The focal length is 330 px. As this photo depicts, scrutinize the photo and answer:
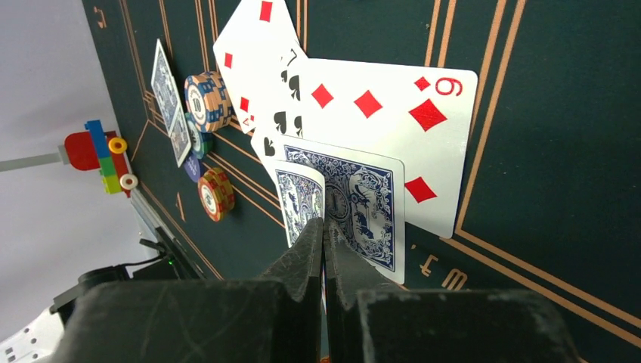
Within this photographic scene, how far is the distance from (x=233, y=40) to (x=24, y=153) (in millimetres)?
576

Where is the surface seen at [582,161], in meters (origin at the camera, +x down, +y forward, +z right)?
(-0.007, 0.087, 0.069)

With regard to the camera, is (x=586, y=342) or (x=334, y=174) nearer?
(x=586, y=342)

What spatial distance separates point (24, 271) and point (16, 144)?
0.26 metres

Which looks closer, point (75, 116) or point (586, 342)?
point (586, 342)

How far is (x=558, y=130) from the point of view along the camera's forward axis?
3.52 inches

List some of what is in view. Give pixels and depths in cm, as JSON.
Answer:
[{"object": "blue-backed card", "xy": [298, 201], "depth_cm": 18.5}]

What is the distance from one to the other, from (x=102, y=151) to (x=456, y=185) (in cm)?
61.2

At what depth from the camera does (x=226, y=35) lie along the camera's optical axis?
20.4 cm

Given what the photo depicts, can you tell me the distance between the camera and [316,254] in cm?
10.0

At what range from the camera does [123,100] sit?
18.94 inches

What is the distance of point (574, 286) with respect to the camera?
9.9 centimetres

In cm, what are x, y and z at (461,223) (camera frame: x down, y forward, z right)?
(1.4, 12.1, 5.0)

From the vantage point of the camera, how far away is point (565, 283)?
100 mm

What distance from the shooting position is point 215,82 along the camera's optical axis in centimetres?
22.2

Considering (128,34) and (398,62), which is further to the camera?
(128,34)

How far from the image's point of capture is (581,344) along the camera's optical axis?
10.2cm

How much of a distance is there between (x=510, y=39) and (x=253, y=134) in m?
0.16
